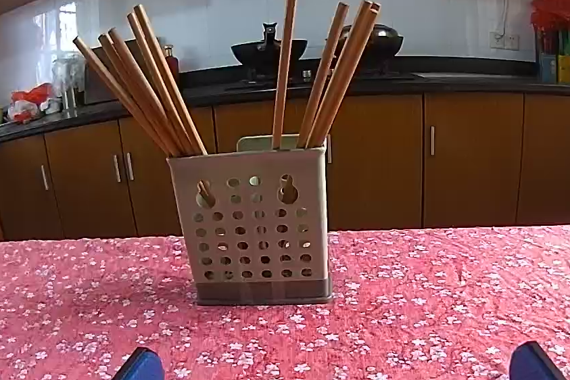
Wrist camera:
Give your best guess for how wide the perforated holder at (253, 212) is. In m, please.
0.124 m
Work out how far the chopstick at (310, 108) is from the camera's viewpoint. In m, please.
0.296 m
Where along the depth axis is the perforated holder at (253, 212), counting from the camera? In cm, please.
33.9 cm
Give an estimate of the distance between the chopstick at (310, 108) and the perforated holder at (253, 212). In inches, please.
3.9 in
